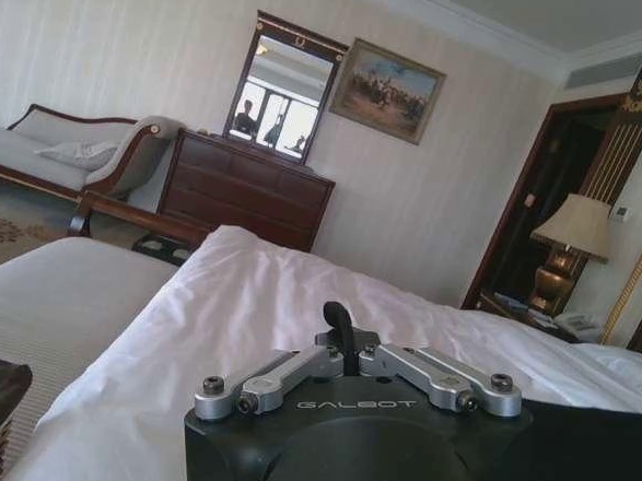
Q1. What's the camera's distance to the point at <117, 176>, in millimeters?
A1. 2770

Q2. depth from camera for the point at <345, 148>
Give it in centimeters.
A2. 360.7

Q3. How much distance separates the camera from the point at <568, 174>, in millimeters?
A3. 3586

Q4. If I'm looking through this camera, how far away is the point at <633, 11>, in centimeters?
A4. 267.4

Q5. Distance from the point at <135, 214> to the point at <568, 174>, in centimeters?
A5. 341.5

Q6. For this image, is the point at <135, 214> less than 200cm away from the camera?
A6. Yes.

